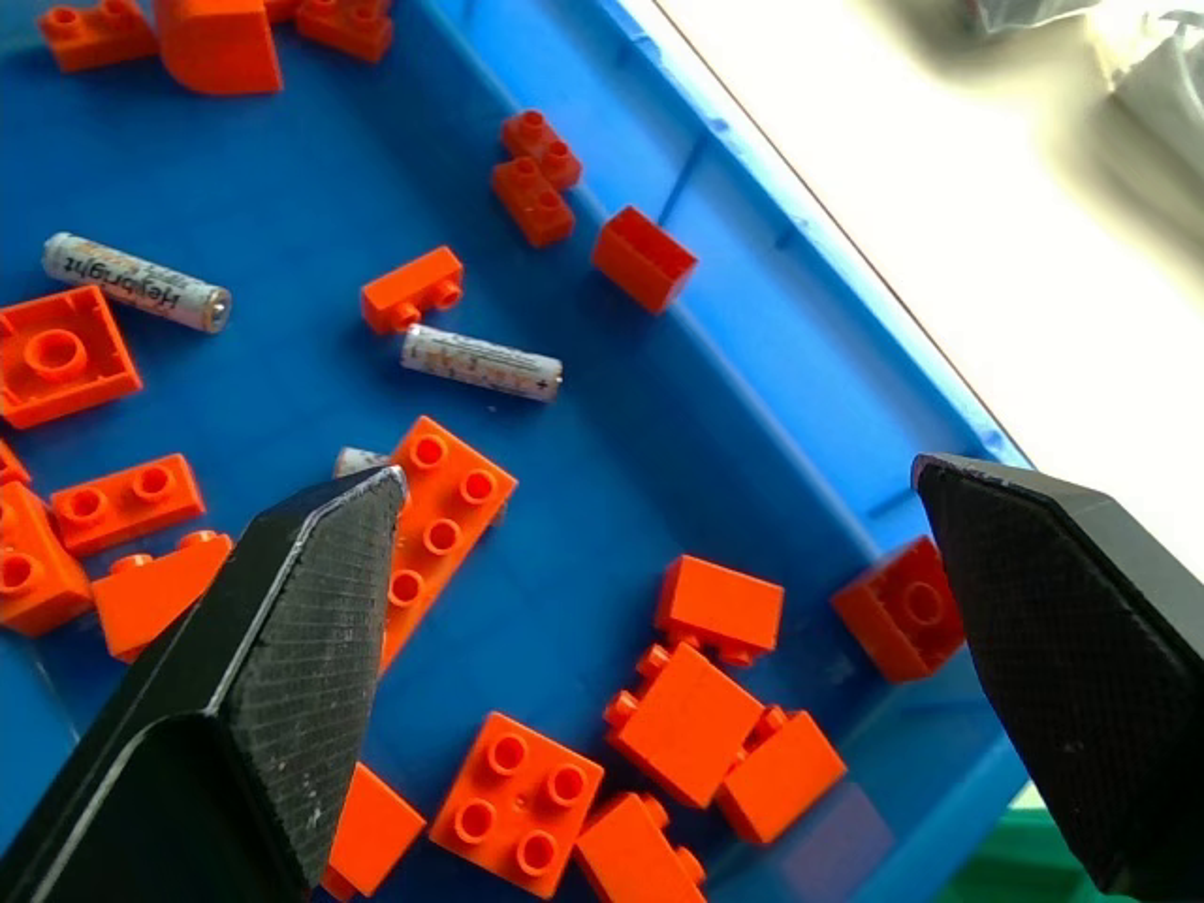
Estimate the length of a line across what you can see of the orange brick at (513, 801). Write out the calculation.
Physical span: about 2.8 cm
Opposite edges: (460, 774), (577, 835)
Span in pixels = sqrt((577 - 460)^2 + (835 - 774)^2) = 132 px
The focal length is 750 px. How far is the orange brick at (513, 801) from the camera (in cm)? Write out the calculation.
Depth = focal length * physical span / span in pixels = 750 * 2.8 / 132 = 15.9 cm
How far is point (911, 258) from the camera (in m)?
0.285
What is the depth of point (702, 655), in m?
0.192
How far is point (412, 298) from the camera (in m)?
0.213
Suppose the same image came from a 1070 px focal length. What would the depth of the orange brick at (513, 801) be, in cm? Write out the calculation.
Depth = focal length * physical span / span in pixels = 1070 * 2.8 / 132 = 22.7 cm
